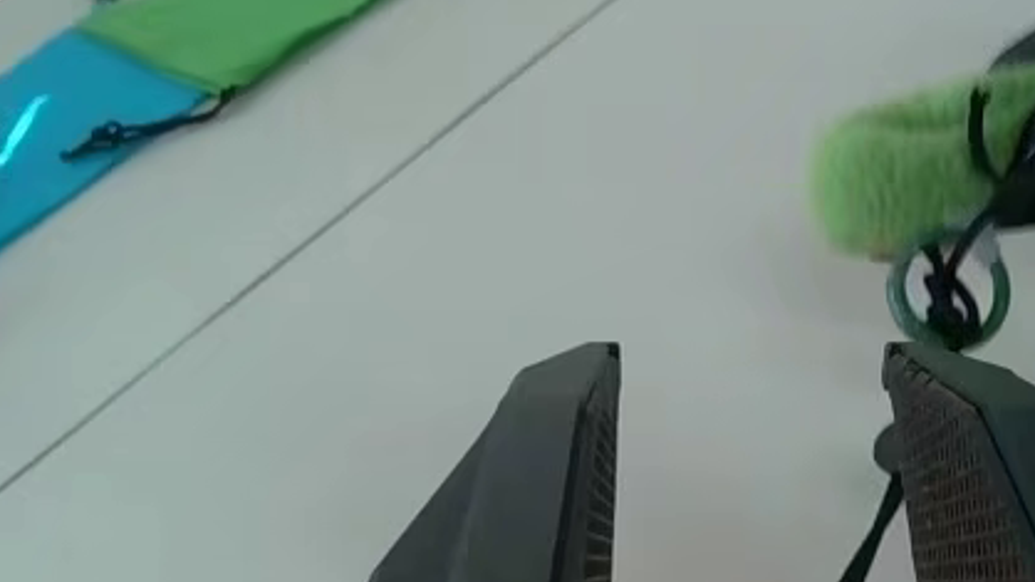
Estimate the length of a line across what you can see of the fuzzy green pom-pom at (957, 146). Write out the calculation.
Real span ≈ 2.3 cm
Edge pixels: (929, 89), (985, 202)
Span in pixels = sqrt((985 - 929)^2 + (202 - 89)^2) = 126 px
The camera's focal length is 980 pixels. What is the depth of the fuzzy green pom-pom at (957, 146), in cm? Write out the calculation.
Distance = focal length * real span / span in pixels = 980 * 2.3 / 126 = 17.9 cm
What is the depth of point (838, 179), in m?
0.18
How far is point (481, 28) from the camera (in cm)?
38.9
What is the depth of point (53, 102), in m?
0.43
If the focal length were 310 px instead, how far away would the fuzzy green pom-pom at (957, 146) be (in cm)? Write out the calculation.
Distance = focal length * real span / span in pixels = 310 * 2.3 / 126 = 5.7 cm
